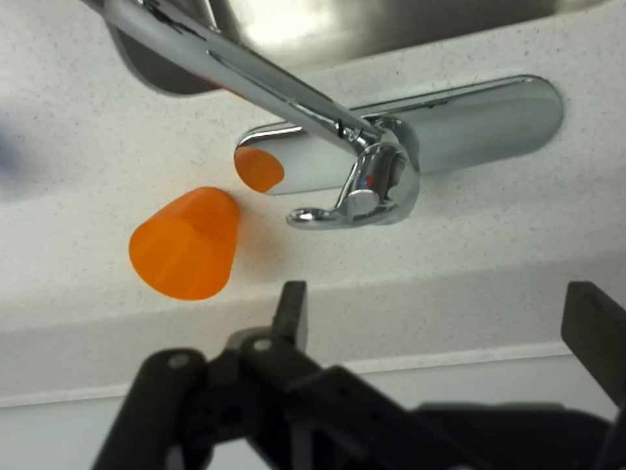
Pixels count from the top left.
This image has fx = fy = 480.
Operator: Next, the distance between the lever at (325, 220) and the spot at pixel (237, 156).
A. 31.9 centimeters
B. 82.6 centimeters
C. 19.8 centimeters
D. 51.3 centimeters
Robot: C. 19.8 centimeters
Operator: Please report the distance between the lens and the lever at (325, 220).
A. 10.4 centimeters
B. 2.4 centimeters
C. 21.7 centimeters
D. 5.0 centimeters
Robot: C. 21.7 centimeters
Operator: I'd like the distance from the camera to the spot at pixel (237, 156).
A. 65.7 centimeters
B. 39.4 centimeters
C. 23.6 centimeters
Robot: B. 39.4 centimeters
